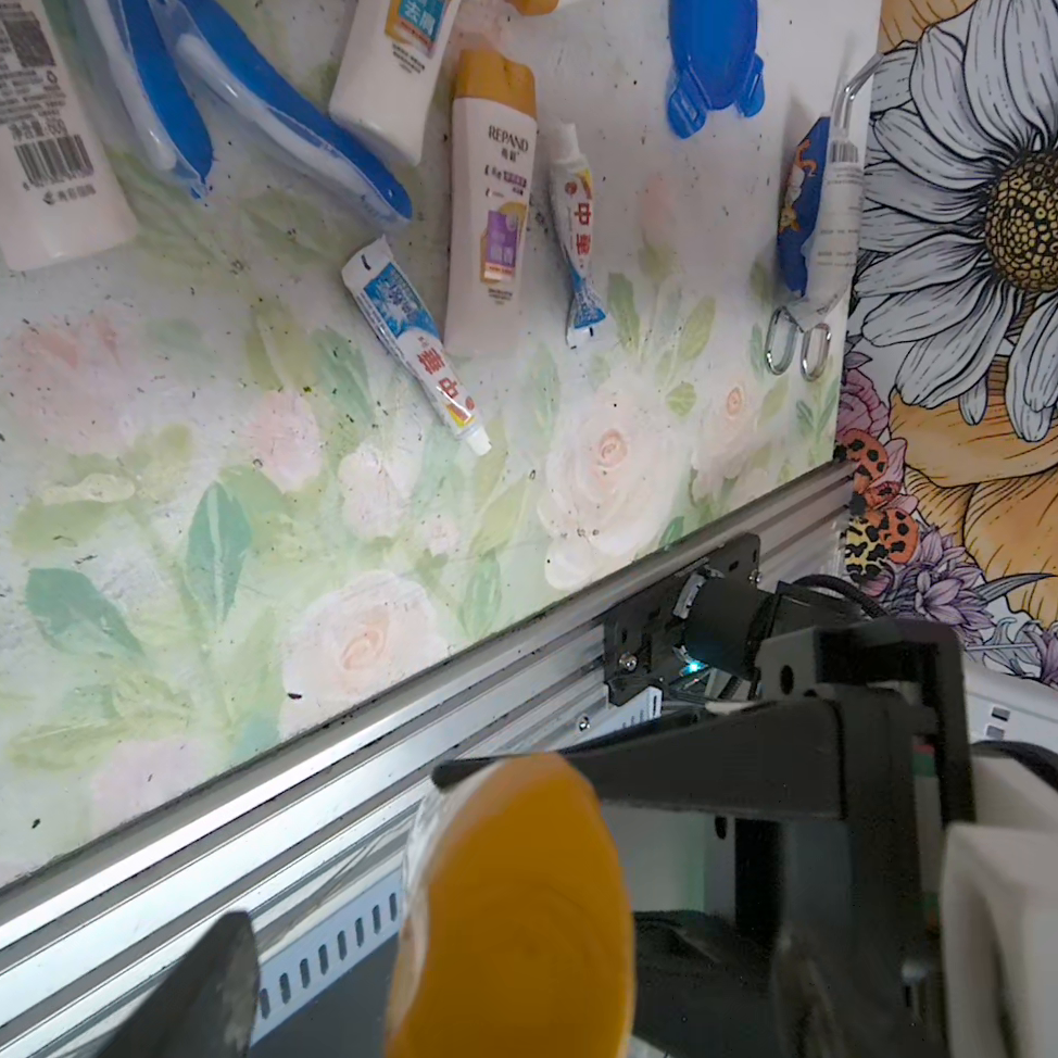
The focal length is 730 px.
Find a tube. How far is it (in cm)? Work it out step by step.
Position in the image: (378, 284)
Edges: (358, 251), (481, 454)
Size in pixels = √((481 − 358)² + (454 − 251)²) = 237 px
Real size ≈ 10.2 cm
Distance from the camera = focal length × real size ÷ size in pixels = 730 × 10.2 ÷ 237 = 31.4 cm
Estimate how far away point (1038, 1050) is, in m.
0.062
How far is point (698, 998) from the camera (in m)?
0.131
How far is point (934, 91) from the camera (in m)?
0.640
